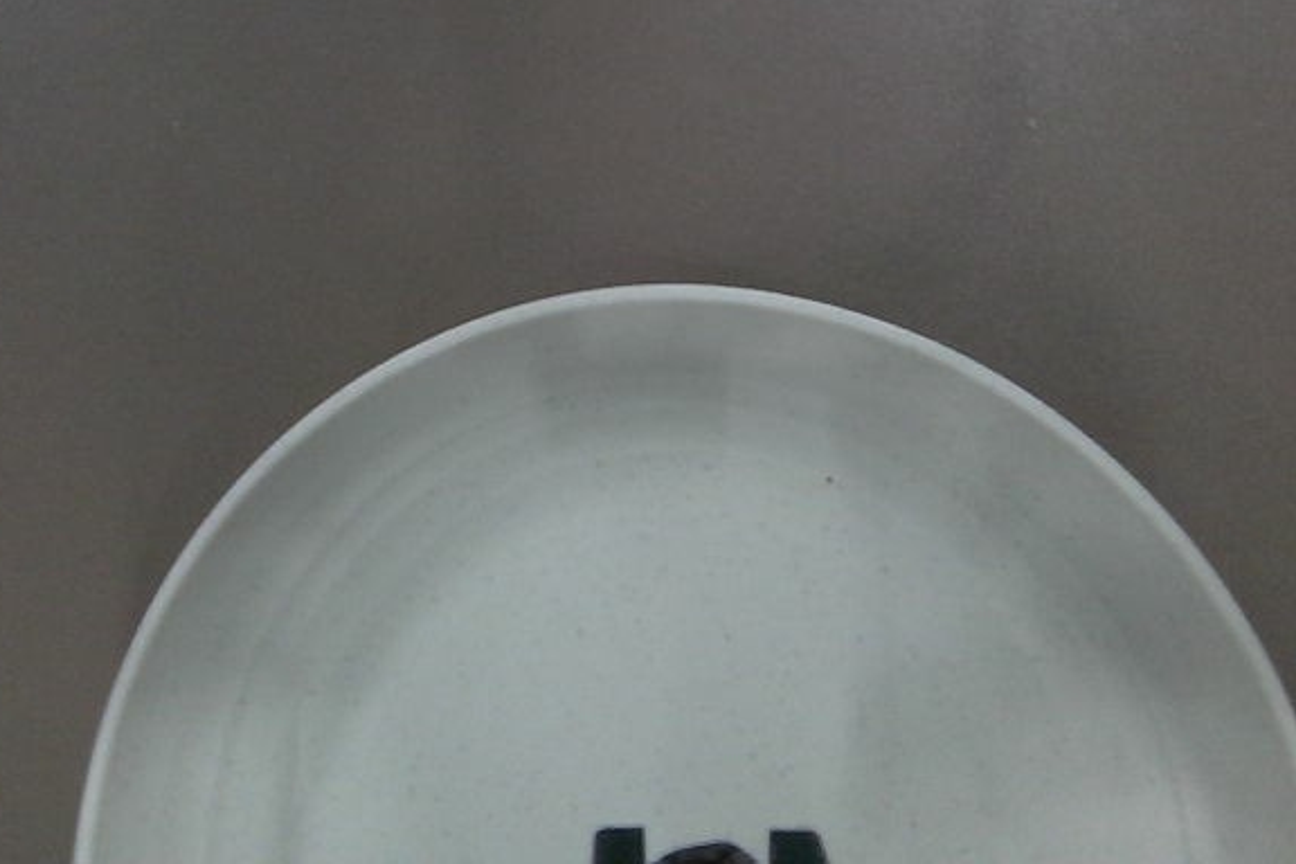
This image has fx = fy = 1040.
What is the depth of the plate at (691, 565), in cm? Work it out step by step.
True size ≈ 18.6 cm
Edges: (172, 574), (1213, 574)
Size in the image = 1213 - 172 = 1041 px
Distance from the camera = focal length * true size / size in the image = 1040 * 18.6 / 1041 = 18.6 cm
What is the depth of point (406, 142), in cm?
22.9
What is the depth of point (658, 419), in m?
0.204
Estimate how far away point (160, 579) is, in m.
0.220
